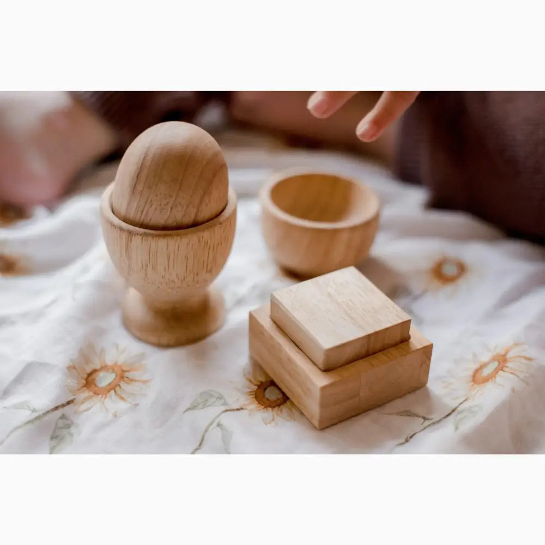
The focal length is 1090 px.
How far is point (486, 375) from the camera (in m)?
0.418
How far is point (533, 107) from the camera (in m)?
0.471
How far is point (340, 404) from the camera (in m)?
0.397
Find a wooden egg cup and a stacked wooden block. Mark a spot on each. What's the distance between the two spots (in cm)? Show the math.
Wooden egg cup: pixel (170, 274), depth: about 40.5 cm
Stacked wooden block: pixel (338, 346), depth: about 38.7 cm
Difference across the image: about 6.6 cm
Depth difference = 40.5 - 38.7 = 1.8 cm
Distance = sqrt(difference across the image^2 + depth difference^2) = sqrt(6.6^2 + 1.8^2) = 6.8 cm
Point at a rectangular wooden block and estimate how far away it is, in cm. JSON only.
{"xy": [339, 381], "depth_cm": 38.9}
